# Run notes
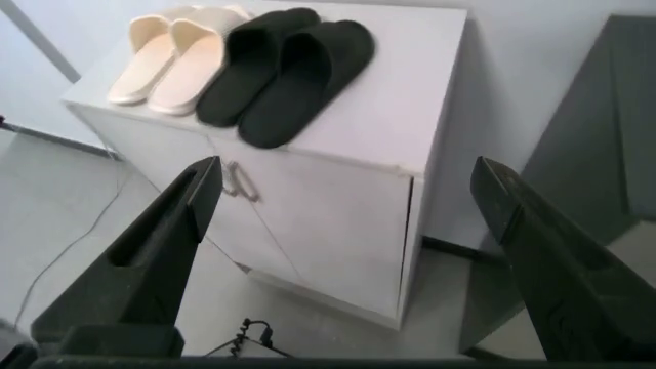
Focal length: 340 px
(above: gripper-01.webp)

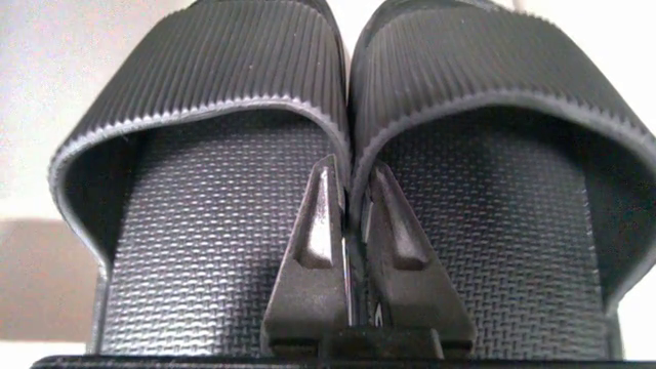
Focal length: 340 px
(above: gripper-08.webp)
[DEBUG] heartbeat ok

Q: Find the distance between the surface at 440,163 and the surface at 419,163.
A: 1.0 cm.
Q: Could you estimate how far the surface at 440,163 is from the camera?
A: 14.4 cm.
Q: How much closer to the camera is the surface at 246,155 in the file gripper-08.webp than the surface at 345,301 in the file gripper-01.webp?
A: 69.8 cm.
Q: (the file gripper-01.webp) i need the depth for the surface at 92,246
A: 105.7 cm.
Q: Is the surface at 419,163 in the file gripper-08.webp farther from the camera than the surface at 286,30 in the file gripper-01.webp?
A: No.
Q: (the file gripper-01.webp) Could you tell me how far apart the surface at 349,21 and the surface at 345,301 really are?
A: 64.5 cm.
